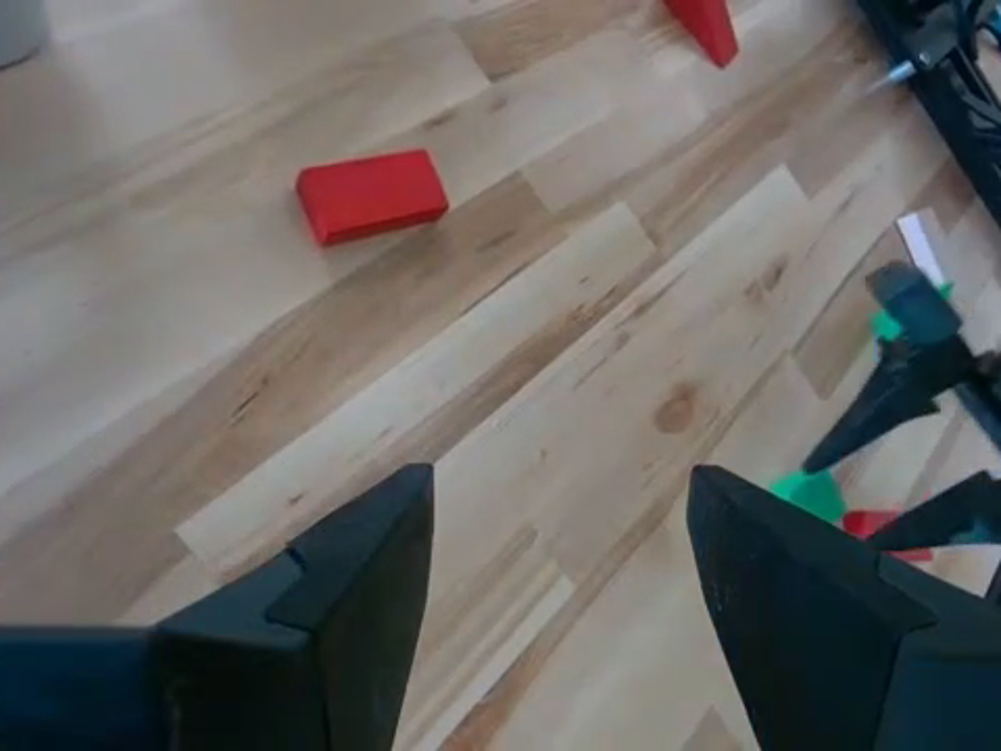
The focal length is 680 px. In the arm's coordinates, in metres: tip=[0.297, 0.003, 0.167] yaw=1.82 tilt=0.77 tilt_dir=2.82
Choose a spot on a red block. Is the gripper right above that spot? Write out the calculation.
Red block: pixel (370, 197)
Going straight down, the gripper lands at: (322, 544)
Error right in the picture ~ 0.005 m
Error up in the picture ~ 0.147 m
Picture right, in the arm's axes = (cos(yaw), sin(yaw)) = (cos(1.82), sin(1.82)) = (-0.247, 0.969)
Picture up, in the arm's axes = (-sin(yaw), cos(yaw)) = (-0.969, -0.247)
Move = error right * picture right + error up * picture up = 0.005 * (-0.247, 0.969) + 0.147 * (-0.969, -0.247) = (-0.144, -0.031) m
Target = tip + move = (0.297, 0.003) + (-0.144, -0.031) = (0.153, -0.028) m
Length of the move = sqrt((-0.144)**2 + (-0.031)**2) = 0.147 m
Lined up (within 0.02 m)? 0.147 >= 0.02, so no
